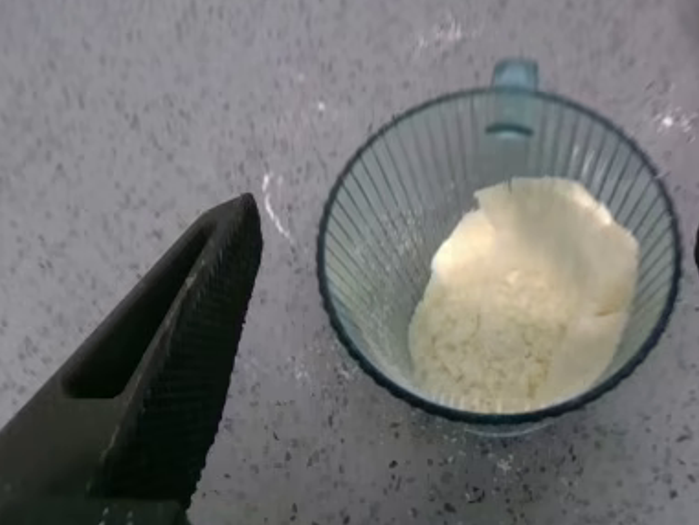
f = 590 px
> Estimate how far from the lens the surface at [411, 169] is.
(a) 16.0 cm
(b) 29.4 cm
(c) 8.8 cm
a
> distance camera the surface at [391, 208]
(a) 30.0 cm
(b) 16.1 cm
b
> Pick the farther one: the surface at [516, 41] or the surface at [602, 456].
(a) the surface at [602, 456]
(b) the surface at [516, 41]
b
